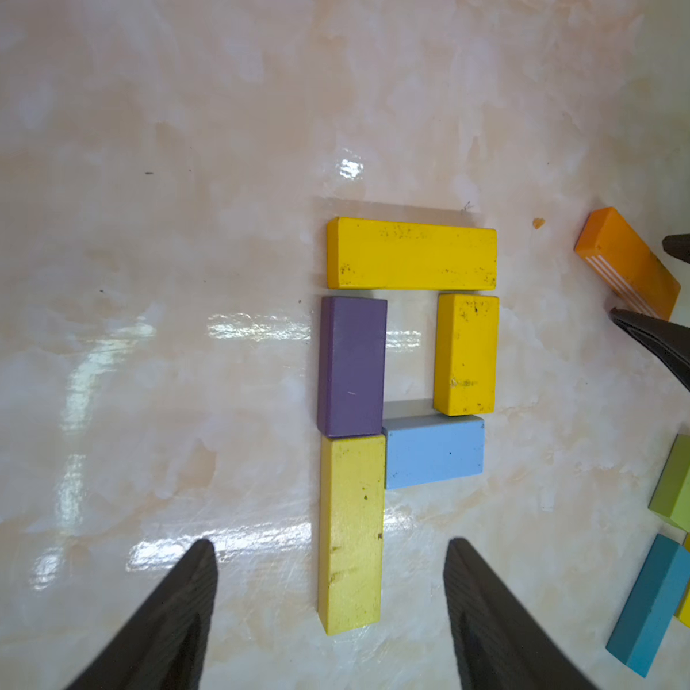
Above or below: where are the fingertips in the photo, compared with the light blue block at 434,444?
below
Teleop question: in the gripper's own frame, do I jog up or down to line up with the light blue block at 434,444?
down
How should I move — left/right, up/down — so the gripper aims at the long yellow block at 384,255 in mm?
23 right; 40 up
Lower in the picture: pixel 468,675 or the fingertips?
pixel 468,675
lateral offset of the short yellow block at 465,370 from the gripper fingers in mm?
68 right
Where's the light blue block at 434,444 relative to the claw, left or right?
right
